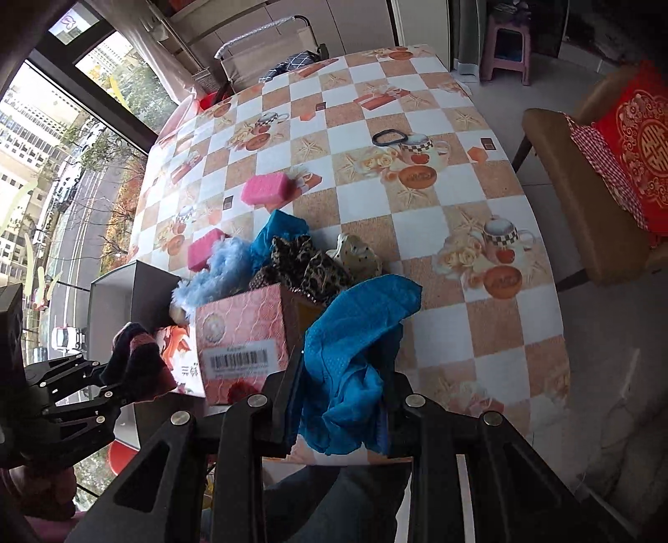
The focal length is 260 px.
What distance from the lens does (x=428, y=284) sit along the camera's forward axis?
28.0cm

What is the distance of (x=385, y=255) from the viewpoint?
300 mm

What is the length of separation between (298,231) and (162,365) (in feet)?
0.700

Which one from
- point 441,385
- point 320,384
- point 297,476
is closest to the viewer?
point 320,384

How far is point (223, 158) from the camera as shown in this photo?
0.424 metres

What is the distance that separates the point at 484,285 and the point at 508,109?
4.244 ft

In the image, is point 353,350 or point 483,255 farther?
point 483,255

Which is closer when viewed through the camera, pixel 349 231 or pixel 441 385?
pixel 441 385

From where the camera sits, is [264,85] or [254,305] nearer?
[254,305]

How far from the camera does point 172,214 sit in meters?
0.431

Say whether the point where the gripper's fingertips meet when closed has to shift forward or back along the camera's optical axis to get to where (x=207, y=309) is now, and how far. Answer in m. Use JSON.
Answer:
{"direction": "forward", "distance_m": 0.043}

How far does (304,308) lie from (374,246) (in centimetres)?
15.0

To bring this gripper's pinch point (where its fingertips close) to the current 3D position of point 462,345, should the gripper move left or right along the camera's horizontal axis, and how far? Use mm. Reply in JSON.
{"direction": "right", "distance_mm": 137}

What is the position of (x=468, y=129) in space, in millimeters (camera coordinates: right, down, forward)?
(202, -240, 305)

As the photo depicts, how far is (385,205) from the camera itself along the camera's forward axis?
314 mm

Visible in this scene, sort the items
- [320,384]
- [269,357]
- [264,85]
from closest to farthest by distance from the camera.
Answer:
[320,384] → [269,357] → [264,85]

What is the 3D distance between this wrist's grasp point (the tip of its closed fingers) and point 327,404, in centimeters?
4.2

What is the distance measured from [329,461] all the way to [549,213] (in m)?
1.095

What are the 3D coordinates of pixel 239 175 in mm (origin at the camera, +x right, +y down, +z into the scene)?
(-169, -193, 398)

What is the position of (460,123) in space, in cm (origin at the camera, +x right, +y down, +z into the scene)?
(19.3, -25.4, 31.1)

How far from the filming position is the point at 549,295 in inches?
9.14

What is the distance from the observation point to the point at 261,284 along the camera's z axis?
0.269 metres

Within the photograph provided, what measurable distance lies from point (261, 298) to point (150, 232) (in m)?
0.469

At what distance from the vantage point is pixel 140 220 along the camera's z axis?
0.467 metres

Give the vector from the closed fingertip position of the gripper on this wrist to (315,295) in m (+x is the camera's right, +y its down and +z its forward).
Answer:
(-0.022, -0.026, 0.125)

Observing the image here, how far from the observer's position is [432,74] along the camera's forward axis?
348 mm

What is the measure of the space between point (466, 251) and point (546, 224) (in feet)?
2.692
